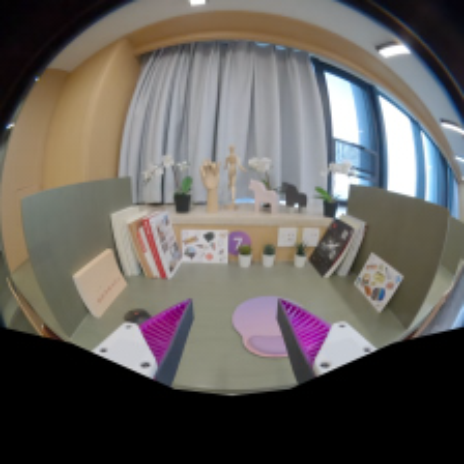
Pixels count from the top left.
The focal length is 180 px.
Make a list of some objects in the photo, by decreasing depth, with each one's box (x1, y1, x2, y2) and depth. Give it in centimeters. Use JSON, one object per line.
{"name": "gray curtain", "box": [118, 41, 327, 203], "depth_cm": 93.8}
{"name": "wooden mannequin figure", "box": [224, 145, 247, 209], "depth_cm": 87.7}
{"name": "white orchid plant", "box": [249, 157, 271, 191], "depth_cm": 86.0}
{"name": "pink horse figurine", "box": [249, 180, 278, 213], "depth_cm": 83.9}
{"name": "black horse figurine", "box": [282, 182, 307, 209], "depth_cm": 83.3}
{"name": "book", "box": [180, 230, 228, 263], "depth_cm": 80.7}
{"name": "wooden mannequin figure", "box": [199, 160, 220, 213], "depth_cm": 78.4}
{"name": "small potted plant", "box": [263, 244, 276, 267], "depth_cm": 78.2}
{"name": "small potted plant", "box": [294, 242, 307, 267], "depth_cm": 77.1}
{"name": "small potted plant", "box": [238, 244, 253, 267], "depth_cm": 76.7}
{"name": "white orchid plant", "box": [143, 155, 193, 195], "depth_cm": 71.7}
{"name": "book", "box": [309, 220, 354, 278], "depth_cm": 71.2}
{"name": "book", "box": [143, 211, 182, 280], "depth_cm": 66.4}
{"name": "white orchid plant", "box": [315, 162, 354, 203], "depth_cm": 65.2}
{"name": "book", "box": [126, 213, 157, 278], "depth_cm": 61.0}
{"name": "book", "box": [338, 215, 367, 276], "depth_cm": 60.0}
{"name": "book", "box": [354, 253, 404, 313], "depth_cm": 49.1}
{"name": "purple mouse pad", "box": [232, 296, 288, 356], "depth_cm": 46.2}
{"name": "book", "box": [72, 249, 126, 317], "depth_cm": 45.1}
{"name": "black computer mouse", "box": [124, 309, 151, 325], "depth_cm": 40.8}

